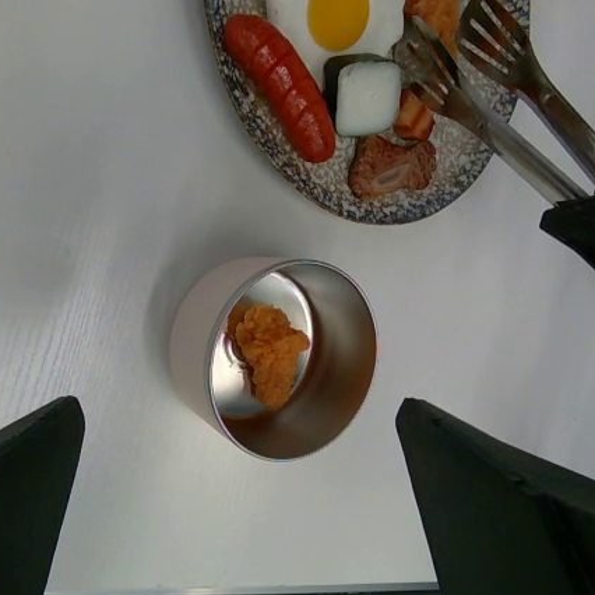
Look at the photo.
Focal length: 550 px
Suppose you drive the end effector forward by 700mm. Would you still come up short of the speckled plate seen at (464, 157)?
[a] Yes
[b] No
b

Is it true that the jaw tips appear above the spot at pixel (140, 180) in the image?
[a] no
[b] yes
a

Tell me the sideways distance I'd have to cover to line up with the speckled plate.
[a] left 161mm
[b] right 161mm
b

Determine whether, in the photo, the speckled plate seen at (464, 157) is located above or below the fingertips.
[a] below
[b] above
b

